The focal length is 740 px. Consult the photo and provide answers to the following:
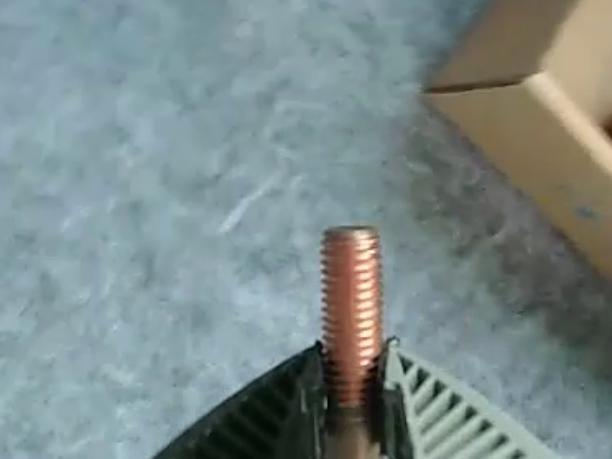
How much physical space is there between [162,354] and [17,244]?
4.0 cm

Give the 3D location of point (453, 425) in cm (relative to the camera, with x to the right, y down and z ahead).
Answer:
(2.1, 2.8, 10.5)

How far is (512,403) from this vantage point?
21.0 cm

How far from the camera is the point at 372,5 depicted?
190 millimetres

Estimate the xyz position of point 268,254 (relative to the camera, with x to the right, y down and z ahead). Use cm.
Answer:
(-0.9, 0.6, 18.6)

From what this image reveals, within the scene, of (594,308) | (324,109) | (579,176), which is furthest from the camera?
(594,308)

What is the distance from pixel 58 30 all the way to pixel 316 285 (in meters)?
0.083

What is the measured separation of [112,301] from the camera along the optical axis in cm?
17.7

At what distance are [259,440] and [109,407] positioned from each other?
0.279 feet

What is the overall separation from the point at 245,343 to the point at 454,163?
0.073 m

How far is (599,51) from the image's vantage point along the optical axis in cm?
20.7

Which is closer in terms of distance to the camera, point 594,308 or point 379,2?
point 379,2

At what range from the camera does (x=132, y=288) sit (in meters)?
0.178

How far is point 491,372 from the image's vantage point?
20.7 cm

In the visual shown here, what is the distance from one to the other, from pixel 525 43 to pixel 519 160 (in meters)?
0.035

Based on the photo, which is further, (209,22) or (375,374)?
(209,22)

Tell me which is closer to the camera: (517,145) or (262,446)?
(262,446)

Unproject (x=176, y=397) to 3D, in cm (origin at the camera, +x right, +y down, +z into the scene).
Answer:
(-3.1, 4.1, 18.3)

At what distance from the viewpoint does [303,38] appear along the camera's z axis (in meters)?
0.185

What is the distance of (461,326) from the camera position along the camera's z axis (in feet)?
0.667

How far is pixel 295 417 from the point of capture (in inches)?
4.29

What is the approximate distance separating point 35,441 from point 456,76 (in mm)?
130

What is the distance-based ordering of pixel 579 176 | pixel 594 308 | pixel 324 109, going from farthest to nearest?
pixel 594 308 → pixel 324 109 → pixel 579 176
